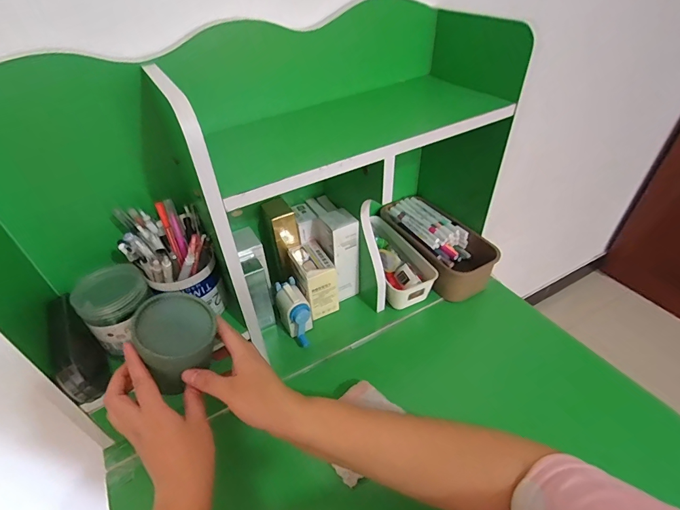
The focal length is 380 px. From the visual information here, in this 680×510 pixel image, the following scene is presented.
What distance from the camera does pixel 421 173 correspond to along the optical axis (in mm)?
780

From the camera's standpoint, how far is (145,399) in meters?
0.355

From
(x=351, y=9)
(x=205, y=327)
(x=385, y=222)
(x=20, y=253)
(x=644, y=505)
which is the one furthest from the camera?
(x=385, y=222)

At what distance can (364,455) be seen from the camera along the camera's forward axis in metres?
0.360

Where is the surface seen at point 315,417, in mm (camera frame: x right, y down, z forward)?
(-25, 166, 373)

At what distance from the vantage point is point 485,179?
2.198 ft

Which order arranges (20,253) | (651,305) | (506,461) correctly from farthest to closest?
1. (651,305)
2. (20,253)
3. (506,461)

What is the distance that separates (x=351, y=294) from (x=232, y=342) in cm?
31.1

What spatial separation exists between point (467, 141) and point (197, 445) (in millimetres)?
597

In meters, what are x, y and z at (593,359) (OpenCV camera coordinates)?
(0.388, 0.163, 0.587)

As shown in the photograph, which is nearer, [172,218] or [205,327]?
[205,327]

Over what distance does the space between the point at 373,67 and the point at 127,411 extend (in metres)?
0.614

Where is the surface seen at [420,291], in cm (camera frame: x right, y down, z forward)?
(13.6, 6.4, 64.5)

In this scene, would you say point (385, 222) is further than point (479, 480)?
Yes

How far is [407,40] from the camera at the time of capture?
0.618 meters

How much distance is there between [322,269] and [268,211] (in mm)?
130

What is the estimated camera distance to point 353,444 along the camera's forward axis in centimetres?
36.4

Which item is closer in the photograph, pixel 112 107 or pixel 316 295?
pixel 112 107

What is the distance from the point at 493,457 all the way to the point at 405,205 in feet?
1.715

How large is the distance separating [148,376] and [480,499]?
1.096 feet

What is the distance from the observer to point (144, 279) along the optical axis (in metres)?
0.475

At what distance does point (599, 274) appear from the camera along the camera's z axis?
1.605 metres

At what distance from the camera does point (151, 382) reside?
0.363m
